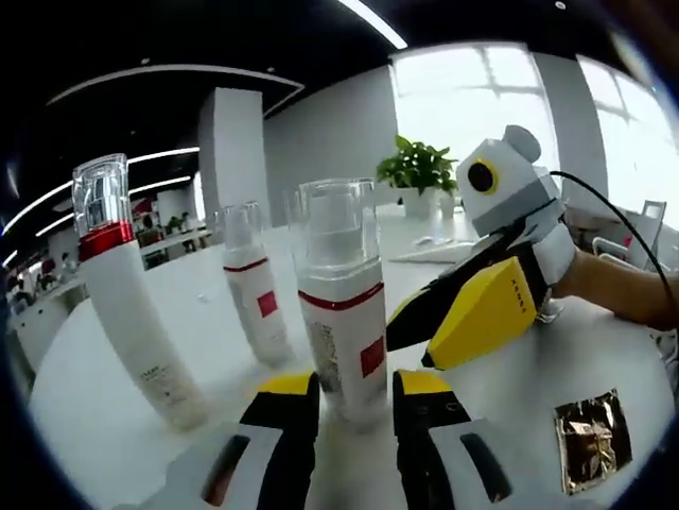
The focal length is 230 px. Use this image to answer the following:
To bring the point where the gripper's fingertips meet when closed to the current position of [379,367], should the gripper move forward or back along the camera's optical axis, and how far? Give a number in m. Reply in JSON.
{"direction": "back", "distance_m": 0.029}

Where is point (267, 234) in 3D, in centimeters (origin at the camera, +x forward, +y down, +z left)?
(84.2, -13.5, 32.6)

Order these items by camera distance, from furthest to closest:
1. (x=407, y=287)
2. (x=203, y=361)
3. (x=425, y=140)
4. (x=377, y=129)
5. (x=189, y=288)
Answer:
(x=377, y=129), (x=425, y=140), (x=189, y=288), (x=407, y=287), (x=203, y=361)

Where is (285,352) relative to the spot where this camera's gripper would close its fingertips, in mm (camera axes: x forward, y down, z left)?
(40, 15, 48)

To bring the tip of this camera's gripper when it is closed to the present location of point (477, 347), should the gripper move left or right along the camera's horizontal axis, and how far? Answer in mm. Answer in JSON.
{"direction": "right", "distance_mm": 44}

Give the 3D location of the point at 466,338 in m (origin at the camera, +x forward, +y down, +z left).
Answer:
(0.062, 0.022, -0.036)

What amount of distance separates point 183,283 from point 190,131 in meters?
4.171

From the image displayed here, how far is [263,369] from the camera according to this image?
0.153 meters

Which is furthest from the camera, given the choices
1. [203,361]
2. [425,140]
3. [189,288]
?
[425,140]

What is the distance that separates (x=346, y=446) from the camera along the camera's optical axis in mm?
91

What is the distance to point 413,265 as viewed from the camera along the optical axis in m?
0.342

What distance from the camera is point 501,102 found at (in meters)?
1.366

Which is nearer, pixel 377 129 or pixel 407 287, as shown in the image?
pixel 407 287

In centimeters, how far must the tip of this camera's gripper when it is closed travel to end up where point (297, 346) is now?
7.2

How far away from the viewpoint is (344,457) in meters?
0.084

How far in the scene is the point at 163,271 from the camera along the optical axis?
510 mm

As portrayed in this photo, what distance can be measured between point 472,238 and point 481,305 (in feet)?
1.601

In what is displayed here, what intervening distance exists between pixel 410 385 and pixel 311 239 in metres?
0.073

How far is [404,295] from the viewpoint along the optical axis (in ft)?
0.812

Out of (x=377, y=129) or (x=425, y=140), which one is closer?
(x=425, y=140)

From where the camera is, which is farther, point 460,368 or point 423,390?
point 460,368

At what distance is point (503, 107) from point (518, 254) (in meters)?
2.485

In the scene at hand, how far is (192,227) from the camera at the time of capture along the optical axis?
3732 millimetres

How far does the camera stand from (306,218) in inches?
2.83

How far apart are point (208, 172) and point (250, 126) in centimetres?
78.1

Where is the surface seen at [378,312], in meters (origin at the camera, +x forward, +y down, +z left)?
(0.084, 0.017, -0.011)

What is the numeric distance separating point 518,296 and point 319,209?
73 mm
